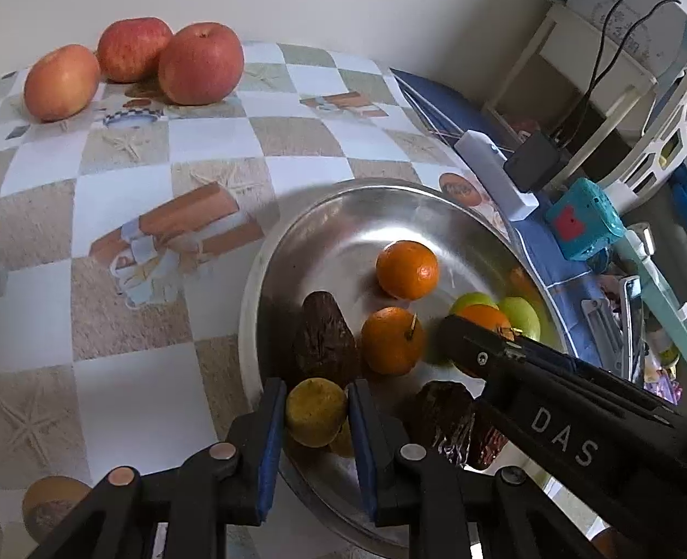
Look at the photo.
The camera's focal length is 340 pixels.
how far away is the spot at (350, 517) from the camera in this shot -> 11cm.
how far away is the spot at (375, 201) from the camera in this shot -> 22cm.
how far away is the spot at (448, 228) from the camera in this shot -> 25cm.
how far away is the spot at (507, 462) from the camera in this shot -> 18cm.
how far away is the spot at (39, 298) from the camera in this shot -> 13cm.
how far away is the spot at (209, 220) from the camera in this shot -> 19cm.
